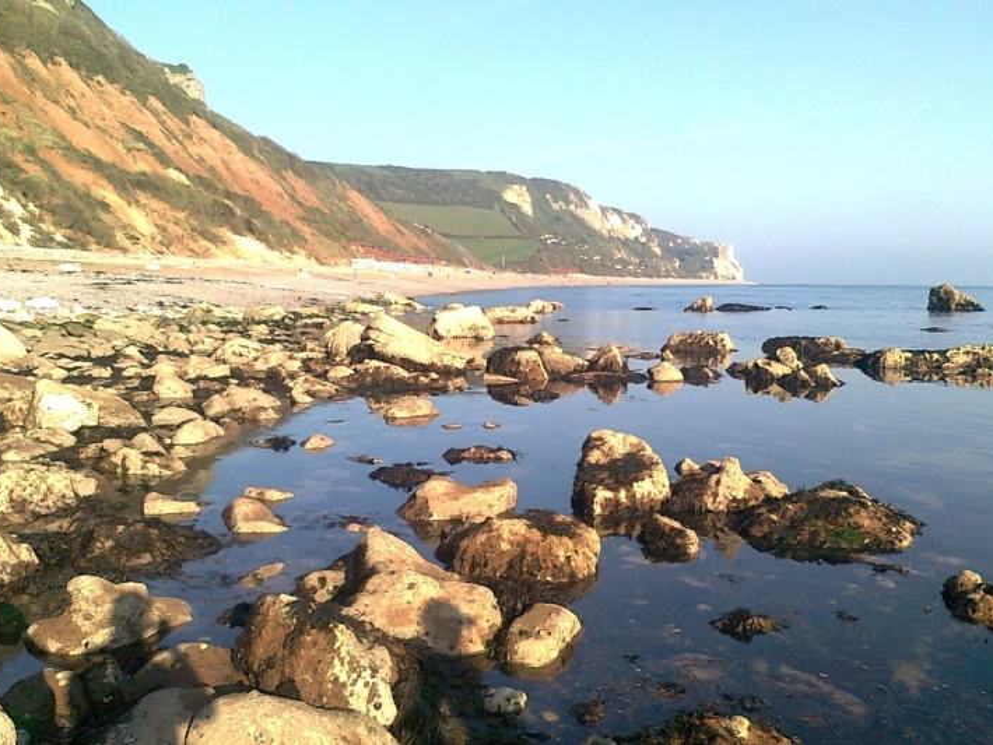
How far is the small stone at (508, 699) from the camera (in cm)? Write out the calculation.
Edges: (483, 698), (527, 702)
Physical size ≈ 34.0 cm
Apparent size = √((527 − 483)² + (702 − 698)²) = 44 px
Focal length ≈ 730 px
Distance from the camera = focal length × physical size ÷ apparent size = 730 × 34.0 ÷ 44 = 564.1 cm
